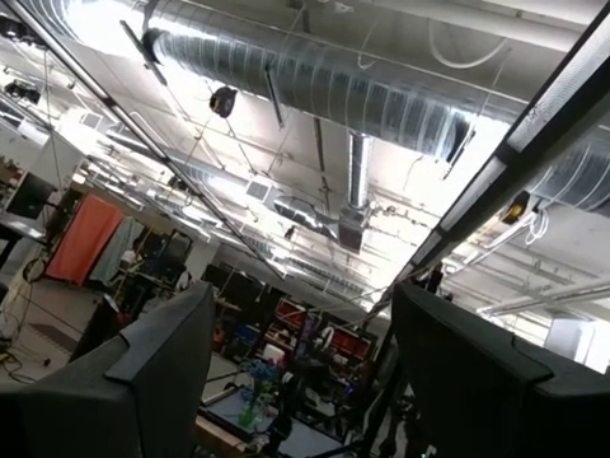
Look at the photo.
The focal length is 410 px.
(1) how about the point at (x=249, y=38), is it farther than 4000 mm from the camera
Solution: Nope.
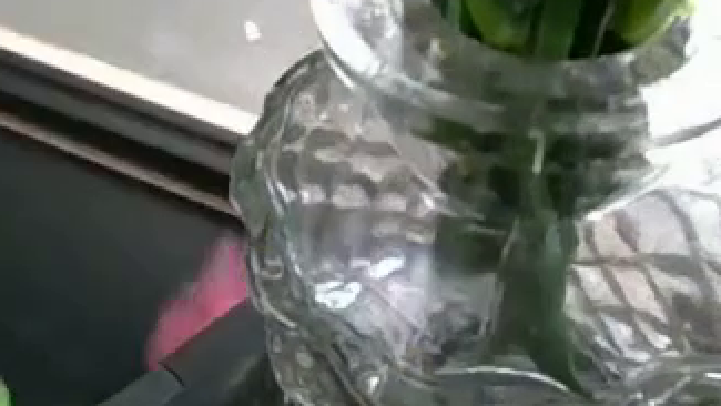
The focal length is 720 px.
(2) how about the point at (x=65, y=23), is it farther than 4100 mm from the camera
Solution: Nope.
